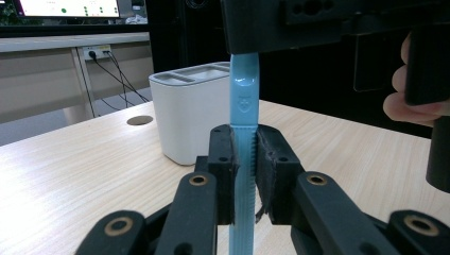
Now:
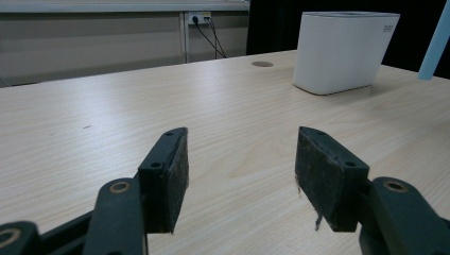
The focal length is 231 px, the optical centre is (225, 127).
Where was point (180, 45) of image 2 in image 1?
[79, 83]
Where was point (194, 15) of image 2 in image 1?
[90, 50]
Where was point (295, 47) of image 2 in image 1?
hidden
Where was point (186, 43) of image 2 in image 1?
[86, 80]
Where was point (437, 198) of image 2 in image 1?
out of view
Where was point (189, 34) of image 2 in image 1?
[88, 71]
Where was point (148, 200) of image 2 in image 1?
on the gripper
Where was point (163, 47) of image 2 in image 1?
[57, 88]
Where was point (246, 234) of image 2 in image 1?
out of view
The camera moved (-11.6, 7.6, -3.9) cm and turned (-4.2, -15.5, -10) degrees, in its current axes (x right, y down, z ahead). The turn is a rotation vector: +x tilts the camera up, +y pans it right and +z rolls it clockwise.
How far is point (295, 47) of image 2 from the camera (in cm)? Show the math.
In image 1: hidden, so can't triangulate
Estimated depth ≈ 135.3 cm
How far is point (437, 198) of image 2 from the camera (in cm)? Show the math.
In image 1: out of view, so can't triangulate
Estimated depth ≈ 17.8 cm
